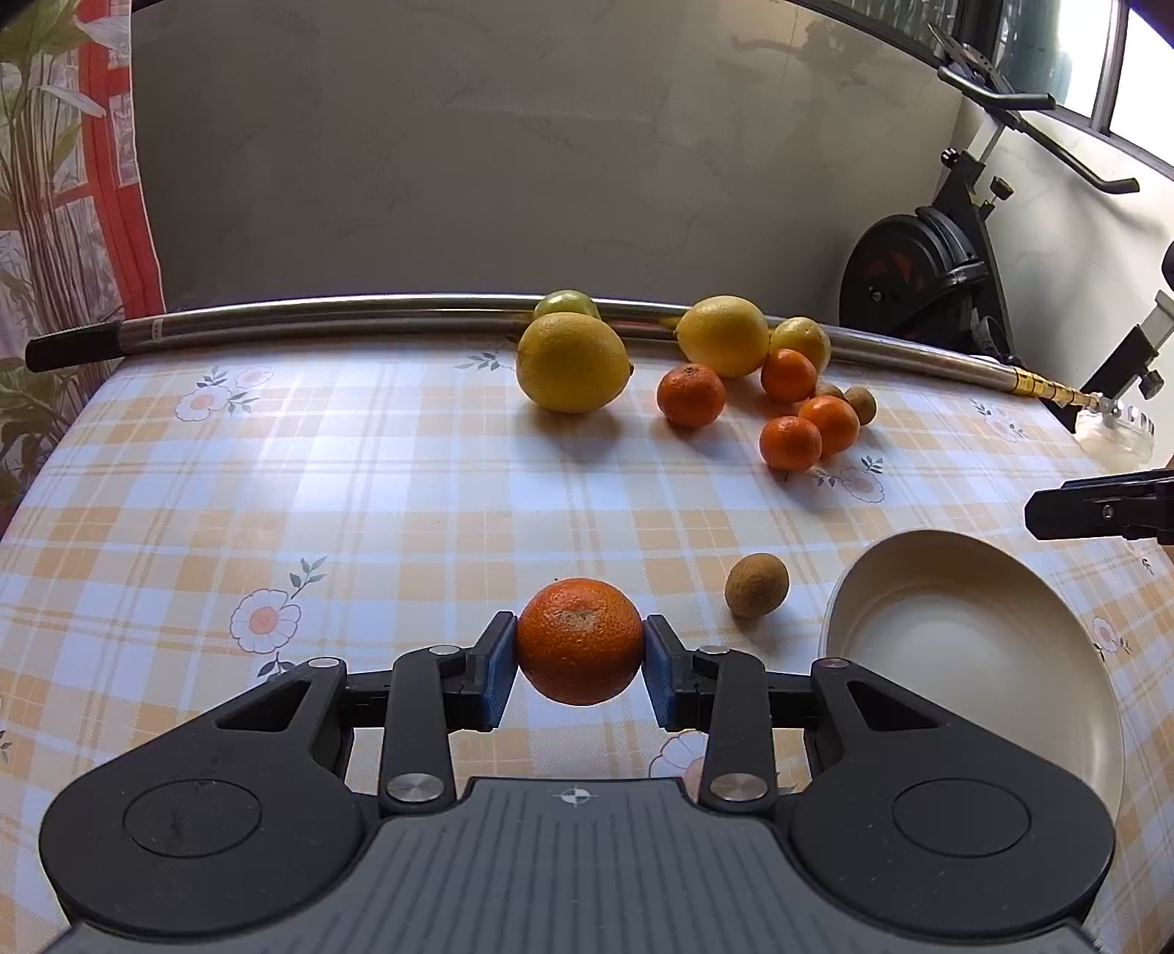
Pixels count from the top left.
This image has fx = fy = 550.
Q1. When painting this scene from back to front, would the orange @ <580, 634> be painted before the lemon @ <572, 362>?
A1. no

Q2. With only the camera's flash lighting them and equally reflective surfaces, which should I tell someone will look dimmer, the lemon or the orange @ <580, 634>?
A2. the lemon

